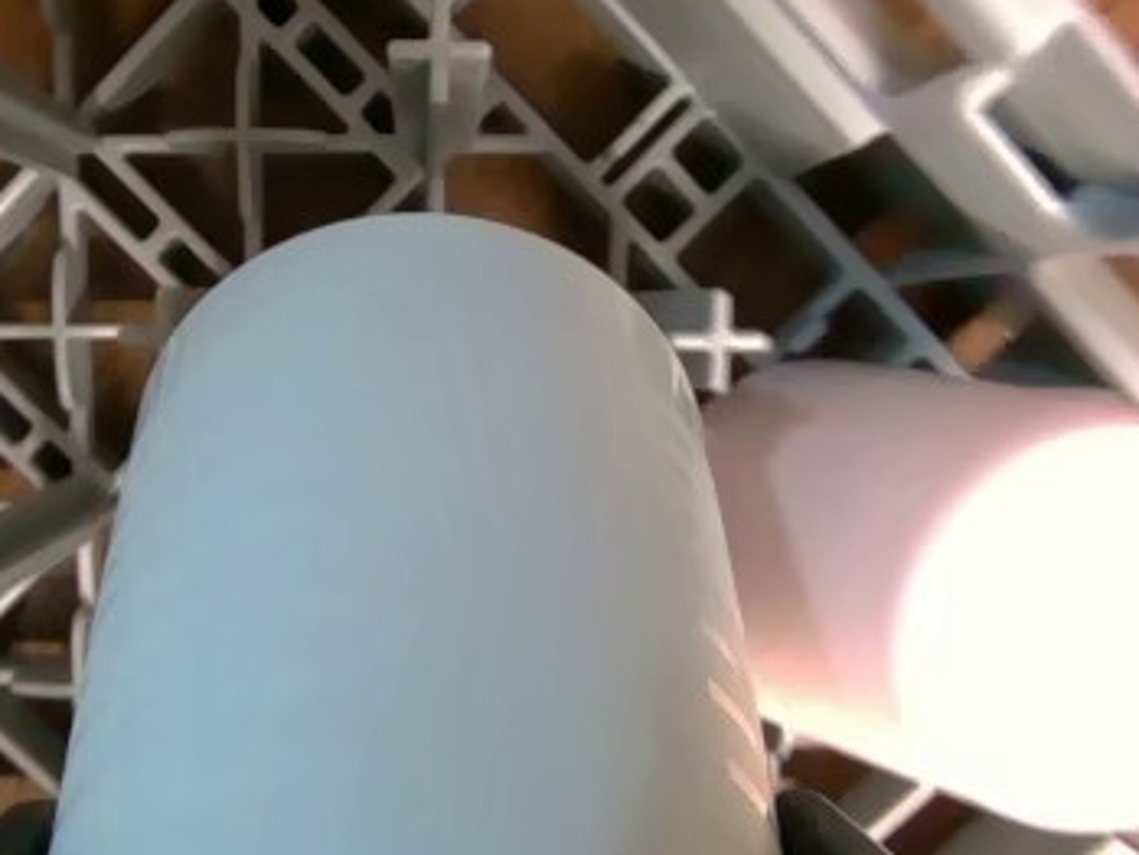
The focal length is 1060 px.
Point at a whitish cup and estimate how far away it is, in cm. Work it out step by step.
Pixel: (1019, 637)
Opposite edges: (996, 811), (1038, 389)
Span in pixels = √((1038 − 996)² + (811 − 389)²) = 424 px
Physical span ≈ 5.8 cm
Depth = focal length × physical span ÷ span in pixels = 1060 × 5.8 ÷ 424 = 14.5 cm
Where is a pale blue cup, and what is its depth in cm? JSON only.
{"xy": [432, 572], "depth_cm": 8.0}
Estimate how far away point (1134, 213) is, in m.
0.142
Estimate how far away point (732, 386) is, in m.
0.210
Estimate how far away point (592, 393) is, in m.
0.097
